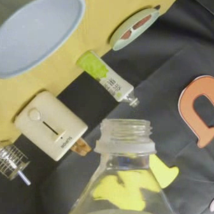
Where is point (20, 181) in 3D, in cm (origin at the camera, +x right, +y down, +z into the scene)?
(-38.0, 34.2, 76.4)

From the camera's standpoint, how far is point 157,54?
0.822 meters

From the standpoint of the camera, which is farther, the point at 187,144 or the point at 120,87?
the point at 187,144

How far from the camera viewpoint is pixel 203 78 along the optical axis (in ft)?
2.765

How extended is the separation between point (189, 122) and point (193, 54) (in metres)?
0.352

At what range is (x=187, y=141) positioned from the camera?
2.770ft

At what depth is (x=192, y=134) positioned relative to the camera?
847 millimetres

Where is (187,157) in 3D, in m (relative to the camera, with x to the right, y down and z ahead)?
(0.362, 0.247, 0.845)

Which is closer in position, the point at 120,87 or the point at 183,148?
the point at 120,87

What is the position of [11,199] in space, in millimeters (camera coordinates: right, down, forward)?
(-443, 441, 753)

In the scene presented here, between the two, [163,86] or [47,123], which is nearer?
[47,123]

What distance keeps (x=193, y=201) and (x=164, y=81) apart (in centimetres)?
68.0

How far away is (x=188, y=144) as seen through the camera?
0.846 meters

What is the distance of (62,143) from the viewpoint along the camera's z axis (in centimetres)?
50.7

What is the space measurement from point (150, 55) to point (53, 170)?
671mm

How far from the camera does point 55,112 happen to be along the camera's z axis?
1.670 ft

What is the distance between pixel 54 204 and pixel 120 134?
0.847 metres

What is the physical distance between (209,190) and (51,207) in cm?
77.9

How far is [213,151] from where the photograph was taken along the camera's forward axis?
2.815ft

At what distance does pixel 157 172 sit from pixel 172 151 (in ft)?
0.411

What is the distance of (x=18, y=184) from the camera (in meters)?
0.763
